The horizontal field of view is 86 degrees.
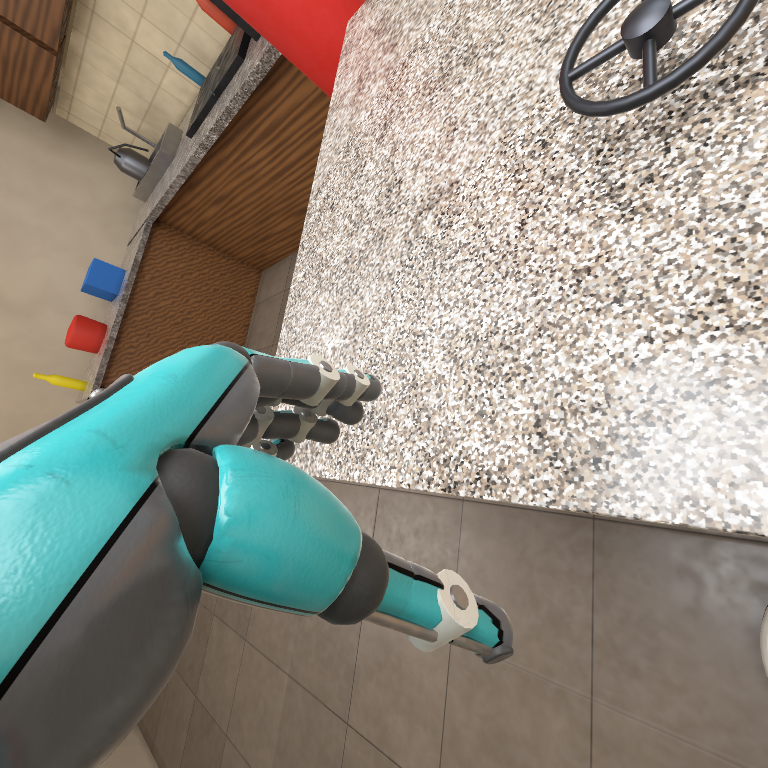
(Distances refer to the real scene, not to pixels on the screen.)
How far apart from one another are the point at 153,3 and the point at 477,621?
322.0 cm

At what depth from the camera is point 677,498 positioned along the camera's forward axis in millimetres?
286

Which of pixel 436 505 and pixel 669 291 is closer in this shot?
pixel 669 291

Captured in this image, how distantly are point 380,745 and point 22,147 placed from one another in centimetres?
443.5

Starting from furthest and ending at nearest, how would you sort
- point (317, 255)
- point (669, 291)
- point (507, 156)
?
point (317, 255)
point (507, 156)
point (669, 291)

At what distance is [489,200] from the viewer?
497 millimetres

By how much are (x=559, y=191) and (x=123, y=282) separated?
3260 mm

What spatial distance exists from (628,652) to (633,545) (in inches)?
10.18

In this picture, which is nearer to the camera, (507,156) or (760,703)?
(507,156)

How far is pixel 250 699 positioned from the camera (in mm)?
2078

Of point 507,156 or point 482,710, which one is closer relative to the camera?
point 507,156

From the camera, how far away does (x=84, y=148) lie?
133.34 inches

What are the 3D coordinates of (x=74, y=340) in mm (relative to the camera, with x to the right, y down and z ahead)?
(-2072, -291, 2750)

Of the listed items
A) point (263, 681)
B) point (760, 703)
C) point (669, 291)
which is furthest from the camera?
point (263, 681)

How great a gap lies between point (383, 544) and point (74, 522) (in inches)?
71.00

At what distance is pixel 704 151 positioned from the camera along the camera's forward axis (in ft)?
1.10

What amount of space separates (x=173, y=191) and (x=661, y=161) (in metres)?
2.88

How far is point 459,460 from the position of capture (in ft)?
1.40

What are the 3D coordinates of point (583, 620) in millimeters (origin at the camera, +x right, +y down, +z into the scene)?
(547, 648, 1125)

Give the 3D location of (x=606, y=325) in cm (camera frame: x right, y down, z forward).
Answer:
(19.2, -5.1, 35.5)

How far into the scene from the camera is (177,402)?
0.06 m

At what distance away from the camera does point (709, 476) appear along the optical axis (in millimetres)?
277

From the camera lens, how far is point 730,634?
3.001 feet
